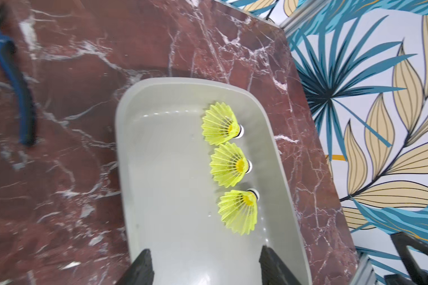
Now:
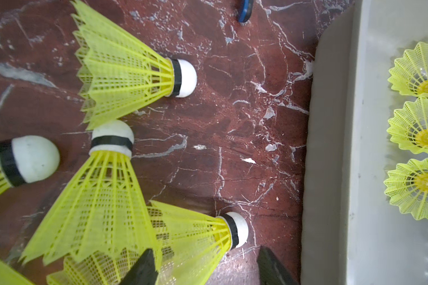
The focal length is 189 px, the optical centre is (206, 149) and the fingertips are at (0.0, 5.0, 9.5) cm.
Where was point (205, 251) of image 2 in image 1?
out of view
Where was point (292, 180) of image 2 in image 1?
[127, 257]
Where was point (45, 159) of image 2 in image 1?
out of view
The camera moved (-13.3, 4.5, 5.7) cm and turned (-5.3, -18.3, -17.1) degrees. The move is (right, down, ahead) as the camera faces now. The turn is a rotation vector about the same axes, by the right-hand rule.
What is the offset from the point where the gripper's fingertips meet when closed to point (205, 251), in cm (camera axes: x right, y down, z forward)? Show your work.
Match in image 1: out of view, so can't triangulate
Depth ≈ 11.9 cm
Right of the camera ≈ -0.1 cm
Down from the camera ≈ 6.0 cm
From the fingertips = (right, down, depth) − fingertips = (-0.1, 6.0, 11.9) − (0.0, 5.0, 9.5) = (-0.1, 1.0, 2.4) cm
Between the fingers? no
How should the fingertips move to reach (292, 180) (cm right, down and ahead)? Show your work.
Match in image 1: (127, 257)
Lens distortion: small
Corrected for the turn = (127, 257) rotated by (5.3, 18.3, 17.1) degrees = (171, 211)
Parallax in x = 171 − 292 = -121 px
Pixels from centre = 171 − 206 = -35 px
Depth = (focal length × move right − pixels from centre × move ahead) / parallax = (189 × (-13.3) − (-35) × 5.7) / (-121) = (-2513.7 − (-199.5)) / (-121) = -2314.2 / (-121) = 19.1 cm
Right of the camera = (x − centre x) × depth / focal length = (292 − 206) × 19.1 / 189 = 8.7 cm
Down from the camera = (y − centre y) × depth / focal length = (180 − 149) × 19.1 / 189 = 3.1 cm
From the fingertips = (right, down, depth) − fingertips = (8.7, 3.1, 19.1) − (0.0, 5.0, 9.5) = (8.7, -1.9, 9.6) cm
Between the fingers? no
